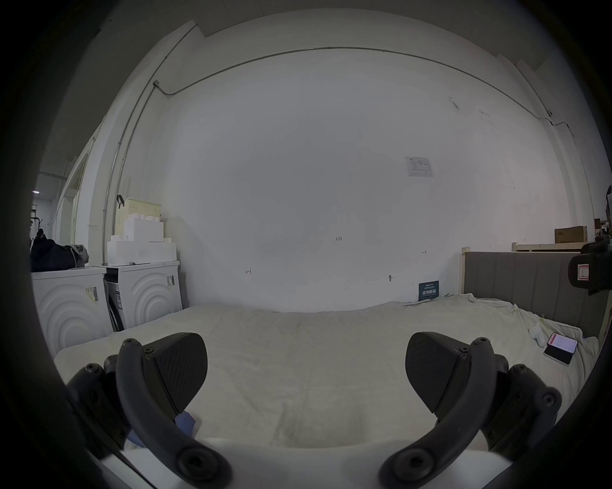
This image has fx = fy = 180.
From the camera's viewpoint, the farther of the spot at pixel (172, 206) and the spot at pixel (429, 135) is the spot at pixel (172, 206).
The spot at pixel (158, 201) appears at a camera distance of 1.4 meters.
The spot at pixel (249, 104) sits 1.3 meters from the camera.
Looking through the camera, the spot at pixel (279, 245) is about 1.2 meters away.
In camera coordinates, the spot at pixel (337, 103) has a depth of 1.2 meters.
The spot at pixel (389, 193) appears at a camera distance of 1.1 meters.
